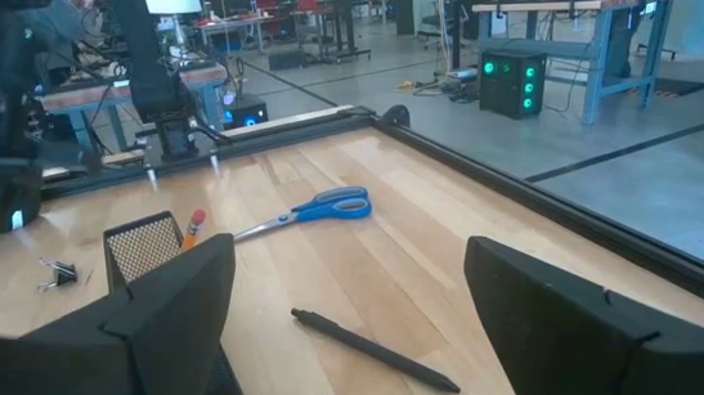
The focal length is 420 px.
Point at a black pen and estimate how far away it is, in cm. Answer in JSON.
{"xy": [309, 318], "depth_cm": 35.0}
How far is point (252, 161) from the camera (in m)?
0.74
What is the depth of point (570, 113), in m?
3.31
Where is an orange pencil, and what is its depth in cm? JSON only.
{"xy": [197, 218], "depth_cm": 55.8}
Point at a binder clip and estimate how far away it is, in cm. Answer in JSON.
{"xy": [66, 275], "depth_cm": 45.8}
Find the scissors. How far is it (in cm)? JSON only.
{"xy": [340, 203], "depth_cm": 51.9}
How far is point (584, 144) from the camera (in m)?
2.73
